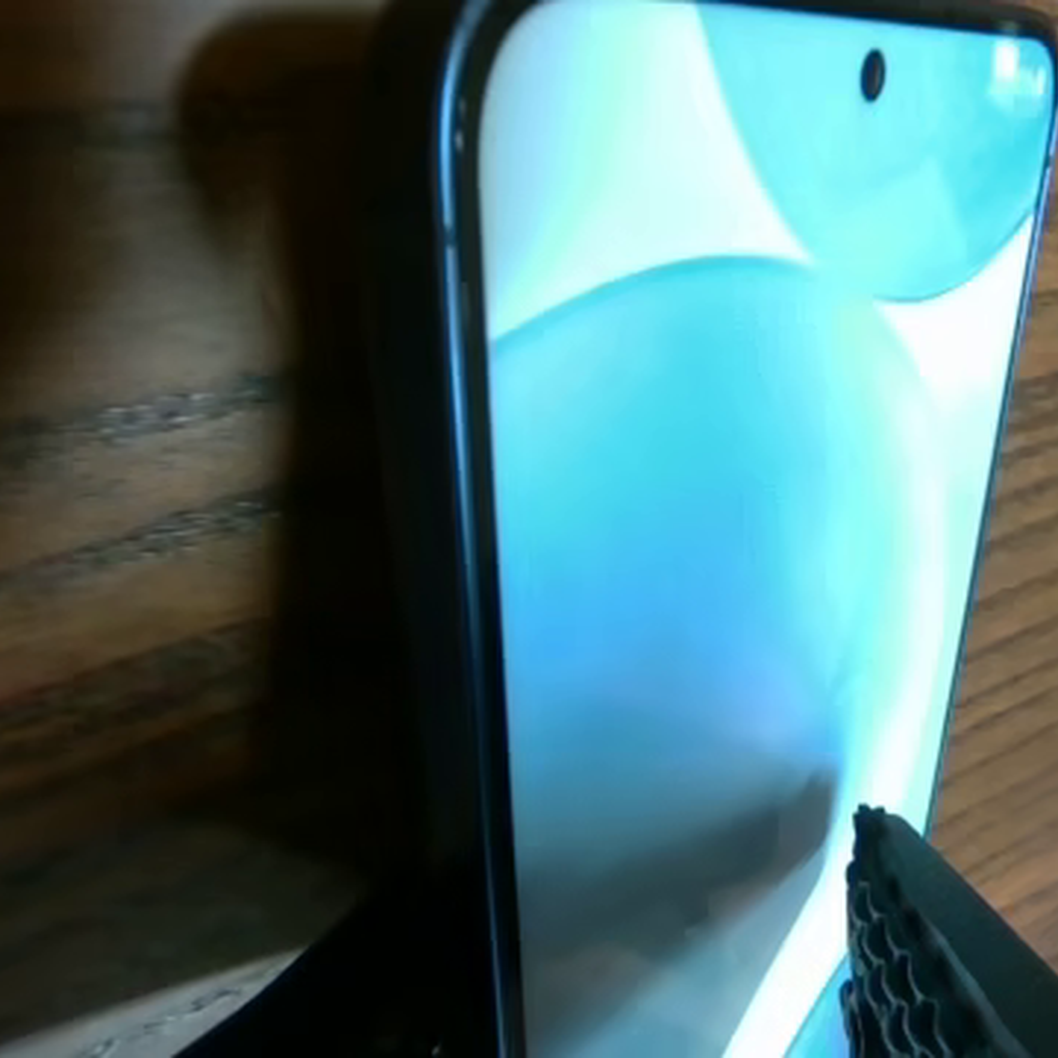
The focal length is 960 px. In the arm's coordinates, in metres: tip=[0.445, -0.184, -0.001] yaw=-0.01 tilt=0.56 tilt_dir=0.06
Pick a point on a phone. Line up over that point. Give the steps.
Phone: at (712, 192)
Spot straight below the gripper: (581, 811)
Error right in the picture ≈ 0.003 m
Error up in the picture ≈ 0.064 m
Picture right, in the arm's axes = (cos(yaw), sin(yaw)) = (cos(-0.01), sin(-0.01)) = (1.000, -0.010)
Picture up, in the arm's axes = (-sin(yaw), cos(yaw)) = (0.010, 1.000)
Move = error right × picture right + error up × picture up = 0.003 × (1.000, -0.010) + 0.064 × (0.010, 1.000) = (0.004, 0.064) m
New position = tip + move = (0.445, -0.184) + (0.004, 0.064) = (0.449, -0.120) m
Distance to move = √(0.004² + 0.064²) = 0.064 m
Lined up before moving (within 0.02 m)? 0.064 ≥ 0.02, so no
